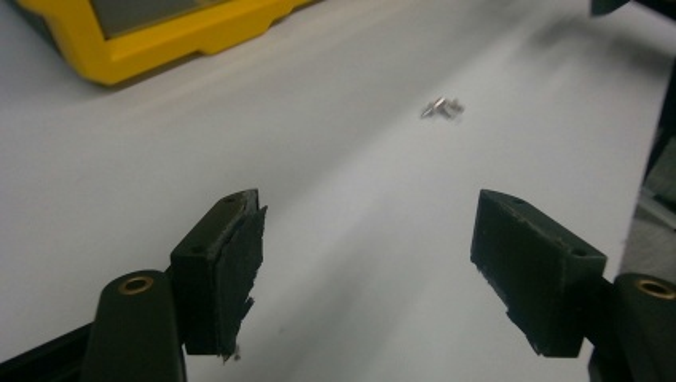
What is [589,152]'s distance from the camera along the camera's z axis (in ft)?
0.892

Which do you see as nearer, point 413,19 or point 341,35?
point 341,35

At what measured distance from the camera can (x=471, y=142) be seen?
25.1 centimetres

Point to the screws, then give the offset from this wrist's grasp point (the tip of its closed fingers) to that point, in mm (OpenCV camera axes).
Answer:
(442, 109), offset (70, -71, 151)

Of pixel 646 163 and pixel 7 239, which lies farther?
pixel 646 163

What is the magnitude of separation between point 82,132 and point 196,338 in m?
0.179

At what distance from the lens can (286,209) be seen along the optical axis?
0.192 meters

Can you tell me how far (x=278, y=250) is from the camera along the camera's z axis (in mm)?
179

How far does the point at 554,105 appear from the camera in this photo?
0.975ft

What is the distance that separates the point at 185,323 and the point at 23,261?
5.37 inches

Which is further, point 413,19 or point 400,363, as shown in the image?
point 413,19

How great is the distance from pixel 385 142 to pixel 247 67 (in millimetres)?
111

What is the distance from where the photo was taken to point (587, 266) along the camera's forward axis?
0.067 meters

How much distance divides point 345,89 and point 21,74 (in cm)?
20.0

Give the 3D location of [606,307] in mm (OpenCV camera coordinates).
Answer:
(51, 22, 65)

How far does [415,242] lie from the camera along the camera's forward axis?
0.197 m

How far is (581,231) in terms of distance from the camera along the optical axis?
8.87 inches

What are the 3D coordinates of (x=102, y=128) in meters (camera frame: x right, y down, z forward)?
(-0.135, -0.036, 0.196)
